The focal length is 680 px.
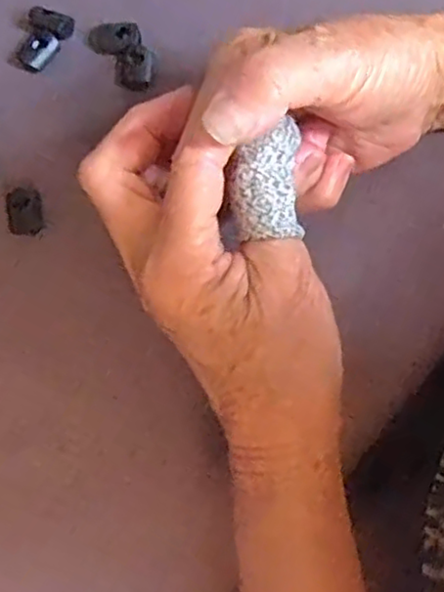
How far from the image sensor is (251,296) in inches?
8.95

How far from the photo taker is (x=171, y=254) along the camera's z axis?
0.737 feet

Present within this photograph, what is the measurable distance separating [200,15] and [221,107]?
0.151m

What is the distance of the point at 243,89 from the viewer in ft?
0.695

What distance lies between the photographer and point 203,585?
10.87 inches

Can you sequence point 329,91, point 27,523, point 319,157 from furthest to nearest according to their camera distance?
point 27,523 > point 319,157 > point 329,91

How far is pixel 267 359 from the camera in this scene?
0.225m

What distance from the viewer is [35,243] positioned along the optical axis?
313 millimetres

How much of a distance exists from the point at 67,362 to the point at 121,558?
0.273ft

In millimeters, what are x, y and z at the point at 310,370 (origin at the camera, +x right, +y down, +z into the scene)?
(30, 25, 229)

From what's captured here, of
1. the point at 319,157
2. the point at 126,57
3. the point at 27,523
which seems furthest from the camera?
the point at 126,57

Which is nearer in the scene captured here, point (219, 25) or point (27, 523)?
point (27, 523)

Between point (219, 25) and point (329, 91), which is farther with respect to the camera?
point (219, 25)

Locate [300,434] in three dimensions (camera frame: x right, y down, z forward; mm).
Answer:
(27, 47, 233)

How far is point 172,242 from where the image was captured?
0.224 metres

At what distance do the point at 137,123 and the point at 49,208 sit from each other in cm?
8.4

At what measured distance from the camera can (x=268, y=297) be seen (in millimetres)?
227

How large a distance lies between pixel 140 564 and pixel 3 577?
0.055m

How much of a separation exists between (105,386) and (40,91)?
0.481ft

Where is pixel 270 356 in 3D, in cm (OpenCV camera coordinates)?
(1.6, 2.0, 22.5)

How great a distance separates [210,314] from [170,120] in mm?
78

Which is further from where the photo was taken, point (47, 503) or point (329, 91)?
point (47, 503)

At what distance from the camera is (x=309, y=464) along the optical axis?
0.237 meters
